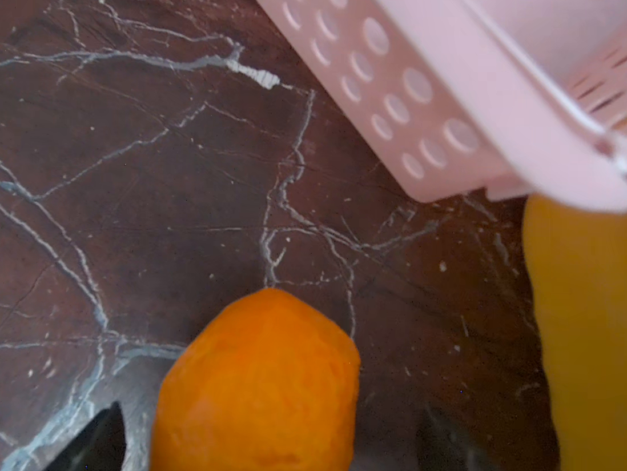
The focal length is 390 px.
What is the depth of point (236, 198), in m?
0.140
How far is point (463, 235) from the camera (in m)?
0.141
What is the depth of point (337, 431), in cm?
8.1
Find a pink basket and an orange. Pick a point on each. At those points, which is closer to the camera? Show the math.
Pink basket: at (545, 31), depth ≈ 15.2 cm
Orange: at (252, 429), depth ≈ 7.5 cm
Depths: 7.5 < 15.2
Answer: orange
